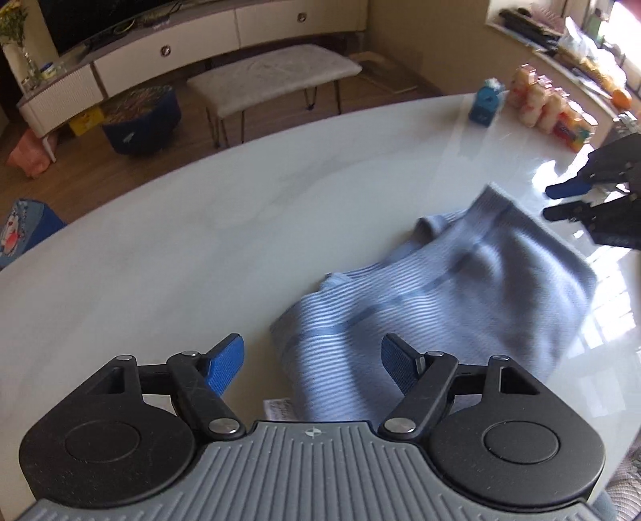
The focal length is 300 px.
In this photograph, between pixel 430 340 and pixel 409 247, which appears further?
pixel 409 247

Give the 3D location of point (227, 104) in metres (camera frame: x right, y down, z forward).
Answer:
(-0.205, -0.401, 0.641)

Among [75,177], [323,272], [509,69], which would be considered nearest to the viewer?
[323,272]

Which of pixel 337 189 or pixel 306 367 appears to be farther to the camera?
pixel 337 189

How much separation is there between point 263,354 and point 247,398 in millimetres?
40

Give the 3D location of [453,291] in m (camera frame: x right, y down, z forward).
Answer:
(0.132, 0.023, 0.252)

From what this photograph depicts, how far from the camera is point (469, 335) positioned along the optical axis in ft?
0.749

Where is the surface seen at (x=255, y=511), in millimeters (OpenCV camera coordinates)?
(-10, 43, 39)

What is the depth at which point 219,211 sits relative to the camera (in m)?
0.314

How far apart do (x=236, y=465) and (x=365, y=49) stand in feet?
5.940

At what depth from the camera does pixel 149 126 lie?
847mm

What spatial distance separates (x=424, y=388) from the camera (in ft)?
0.241

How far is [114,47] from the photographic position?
0.751 meters

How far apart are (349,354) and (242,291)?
0.364 feet

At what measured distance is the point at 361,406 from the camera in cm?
20.6

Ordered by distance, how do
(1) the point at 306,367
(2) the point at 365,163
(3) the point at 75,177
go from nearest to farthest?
(1) the point at 306,367 → (2) the point at 365,163 → (3) the point at 75,177

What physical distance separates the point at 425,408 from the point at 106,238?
0.371 meters

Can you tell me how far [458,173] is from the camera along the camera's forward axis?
1.107 feet

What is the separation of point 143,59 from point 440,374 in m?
1.396

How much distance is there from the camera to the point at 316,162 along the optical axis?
1.136 feet

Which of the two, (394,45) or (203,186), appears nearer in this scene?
(203,186)

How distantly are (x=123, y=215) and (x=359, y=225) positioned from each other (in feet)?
0.934

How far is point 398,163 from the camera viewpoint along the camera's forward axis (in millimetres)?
345
